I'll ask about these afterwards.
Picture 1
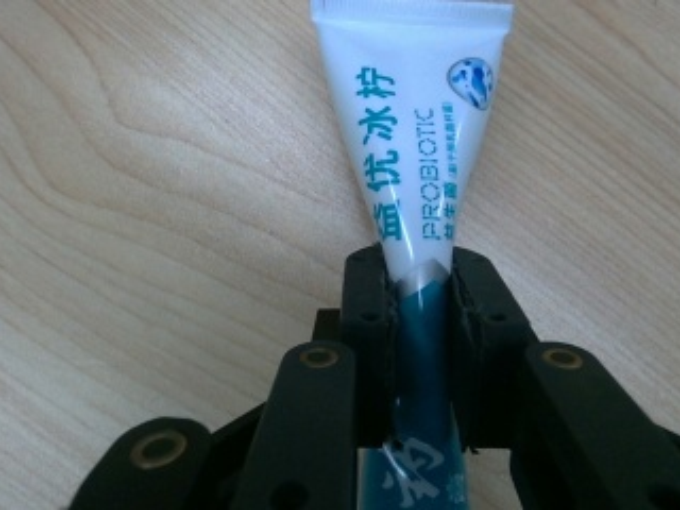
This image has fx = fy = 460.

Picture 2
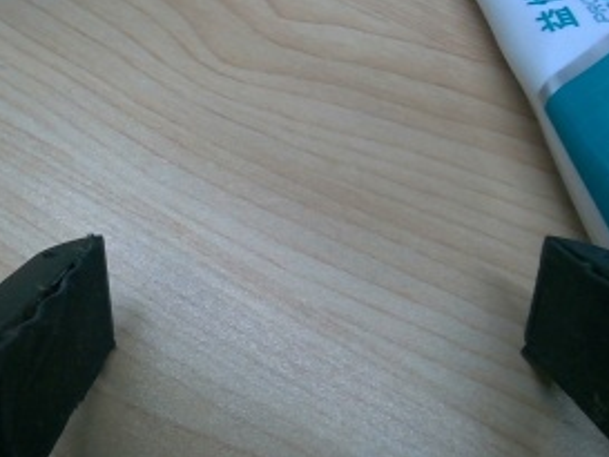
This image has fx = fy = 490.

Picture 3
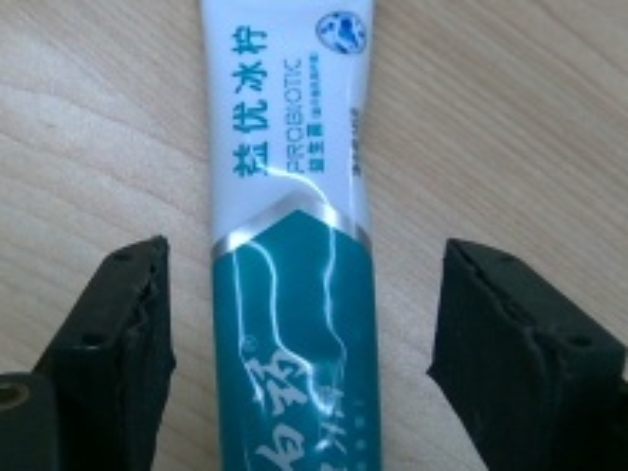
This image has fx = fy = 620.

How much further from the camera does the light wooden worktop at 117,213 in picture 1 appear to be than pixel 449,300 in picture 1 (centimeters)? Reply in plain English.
I'd say 3.5 cm.

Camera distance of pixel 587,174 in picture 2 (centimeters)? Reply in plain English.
10.4 cm.

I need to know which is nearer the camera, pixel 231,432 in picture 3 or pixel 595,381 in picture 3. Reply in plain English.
Pixel 595,381 in picture 3 is closer.

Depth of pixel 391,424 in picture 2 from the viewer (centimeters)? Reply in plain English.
9.3 cm or so.

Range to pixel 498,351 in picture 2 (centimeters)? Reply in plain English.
Roughly 10.1 cm from the viewpoint.

